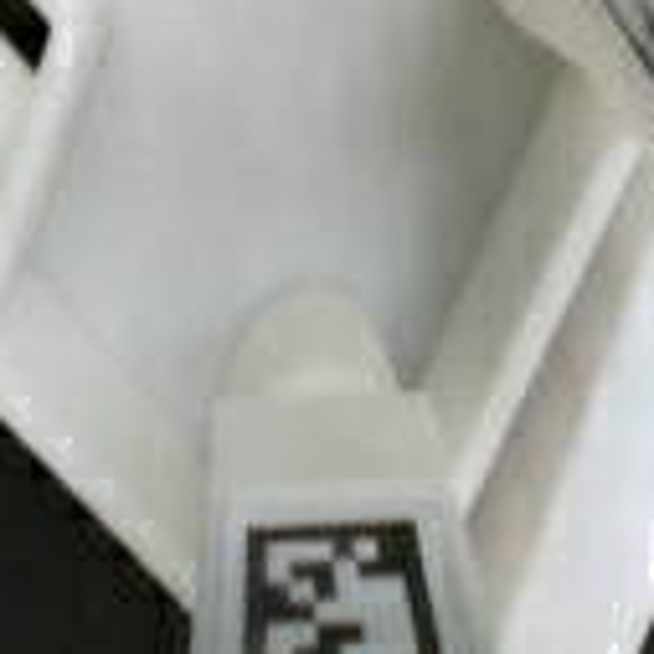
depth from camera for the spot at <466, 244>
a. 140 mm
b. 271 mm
a
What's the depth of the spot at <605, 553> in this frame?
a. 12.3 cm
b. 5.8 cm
a
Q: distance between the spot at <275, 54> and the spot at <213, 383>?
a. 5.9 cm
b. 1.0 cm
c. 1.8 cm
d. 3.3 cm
d
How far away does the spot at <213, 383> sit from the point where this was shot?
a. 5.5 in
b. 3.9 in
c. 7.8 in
a
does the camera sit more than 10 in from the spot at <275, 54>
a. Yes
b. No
b
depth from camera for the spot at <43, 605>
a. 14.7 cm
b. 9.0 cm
a
